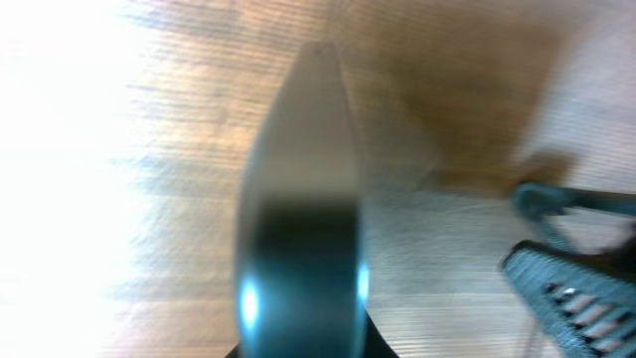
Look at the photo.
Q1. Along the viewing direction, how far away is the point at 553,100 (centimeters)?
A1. around 16.2 centimeters

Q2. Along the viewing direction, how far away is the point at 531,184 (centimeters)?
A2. around 18.1 centimeters

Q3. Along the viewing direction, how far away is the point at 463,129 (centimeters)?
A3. around 15.9 centimeters

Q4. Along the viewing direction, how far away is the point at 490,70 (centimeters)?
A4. around 14.7 centimeters

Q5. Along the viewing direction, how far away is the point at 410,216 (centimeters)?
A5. around 17.7 centimeters

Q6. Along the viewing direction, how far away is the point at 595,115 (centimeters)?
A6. around 17.3 centimeters

